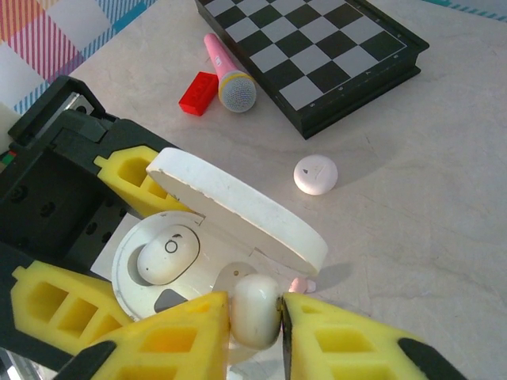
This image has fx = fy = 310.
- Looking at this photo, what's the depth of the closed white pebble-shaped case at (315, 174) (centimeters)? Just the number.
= 34.9
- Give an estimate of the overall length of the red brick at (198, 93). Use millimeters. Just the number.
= 71
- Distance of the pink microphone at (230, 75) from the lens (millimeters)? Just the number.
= 407
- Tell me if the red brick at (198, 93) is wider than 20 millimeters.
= yes
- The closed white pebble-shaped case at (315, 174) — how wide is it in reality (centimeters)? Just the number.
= 5.0
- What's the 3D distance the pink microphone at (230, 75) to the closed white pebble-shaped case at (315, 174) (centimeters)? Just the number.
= 17.5
